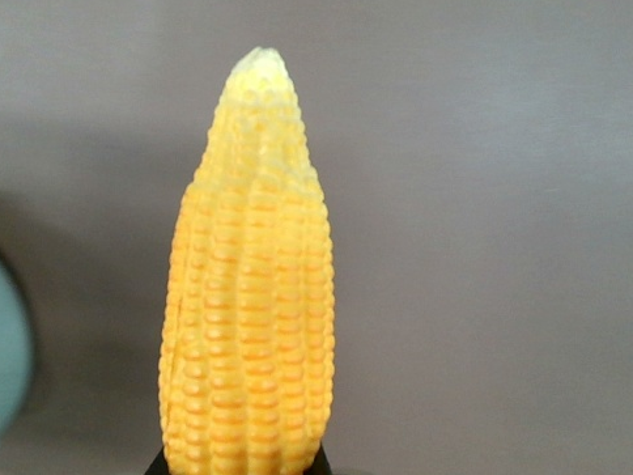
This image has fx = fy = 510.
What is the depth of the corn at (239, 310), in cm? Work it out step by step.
True size ≈ 4.0 cm
Endpoints: (166, 307), (332, 314)
Size in the image = sqrt((332 - 166)^2 + (314 - 307)^2) = 166 px
Depth = focal length * true size / size in the image = 510 * 4.0 / 166 = 12.3 cm
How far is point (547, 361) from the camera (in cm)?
38.2
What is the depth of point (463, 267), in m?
0.374
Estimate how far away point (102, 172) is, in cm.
39.7
